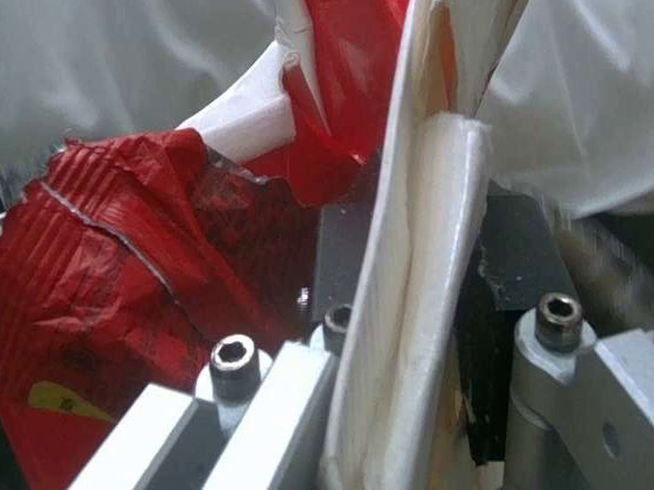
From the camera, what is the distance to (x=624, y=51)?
44.3 cm

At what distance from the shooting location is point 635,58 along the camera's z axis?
1.456 feet

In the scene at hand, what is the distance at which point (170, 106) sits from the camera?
402 mm

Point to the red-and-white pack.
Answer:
(356, 30)

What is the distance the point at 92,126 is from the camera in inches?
15.52

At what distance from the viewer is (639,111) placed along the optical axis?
17.74 inches

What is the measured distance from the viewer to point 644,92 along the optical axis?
448 mm
